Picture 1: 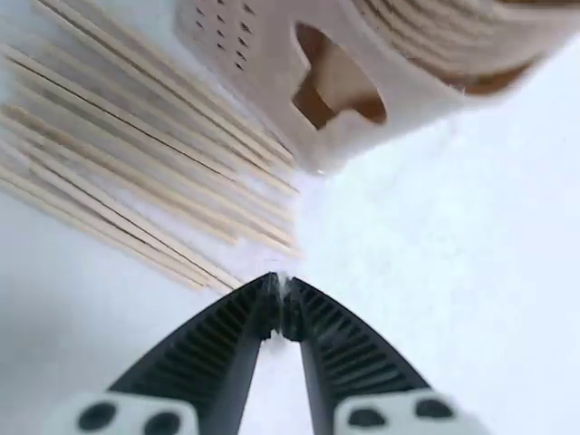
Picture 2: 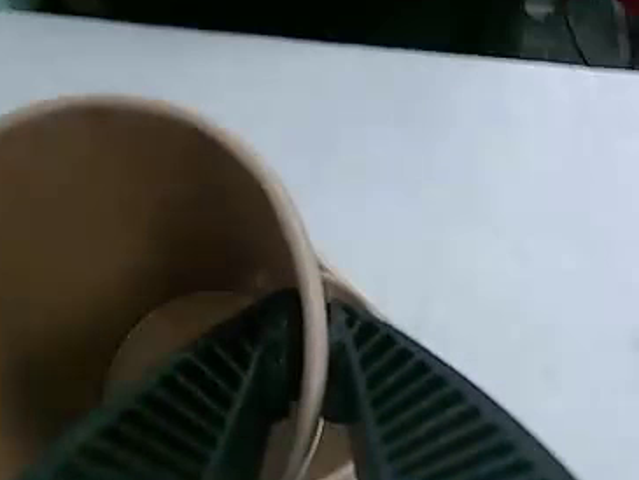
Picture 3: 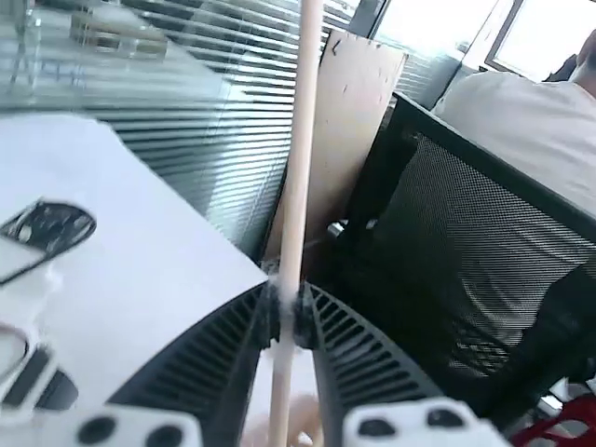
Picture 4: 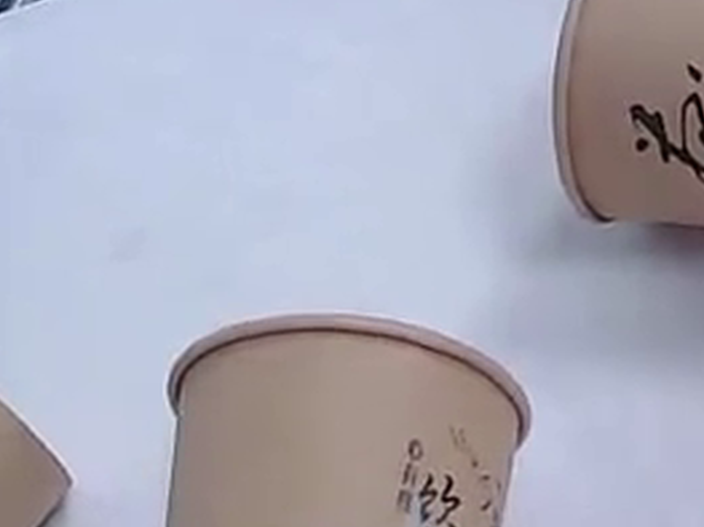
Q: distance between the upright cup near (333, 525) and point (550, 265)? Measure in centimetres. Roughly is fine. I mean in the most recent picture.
approx 12 cm

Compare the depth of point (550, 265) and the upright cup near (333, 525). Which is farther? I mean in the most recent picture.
It's point (550, 265).

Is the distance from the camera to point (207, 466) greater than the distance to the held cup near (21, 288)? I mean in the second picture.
no

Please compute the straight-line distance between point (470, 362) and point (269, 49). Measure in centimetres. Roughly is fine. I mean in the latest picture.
That's roughly 27 cm.

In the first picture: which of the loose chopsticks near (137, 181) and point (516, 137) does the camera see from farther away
Point (516, 137) sits farther back.

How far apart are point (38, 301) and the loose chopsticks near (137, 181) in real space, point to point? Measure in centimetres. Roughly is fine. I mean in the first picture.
~9 cm

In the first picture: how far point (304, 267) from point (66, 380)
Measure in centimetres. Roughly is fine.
About 15 cm.

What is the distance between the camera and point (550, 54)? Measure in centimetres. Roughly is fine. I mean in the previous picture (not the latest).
I'd say 235 cm.

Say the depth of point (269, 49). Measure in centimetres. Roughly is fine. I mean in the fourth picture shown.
Around 47 cm.

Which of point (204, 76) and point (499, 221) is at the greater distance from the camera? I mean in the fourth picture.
point (204, 76)

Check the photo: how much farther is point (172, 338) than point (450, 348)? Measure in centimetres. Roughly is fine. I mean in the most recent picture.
Close to 16 cm.

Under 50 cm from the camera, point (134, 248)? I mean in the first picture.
yes

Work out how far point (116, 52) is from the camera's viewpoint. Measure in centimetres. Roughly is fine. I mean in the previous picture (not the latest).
Its depth is about 79 cm.

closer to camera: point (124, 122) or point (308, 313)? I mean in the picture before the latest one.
Point (308, 313), by the look of it.

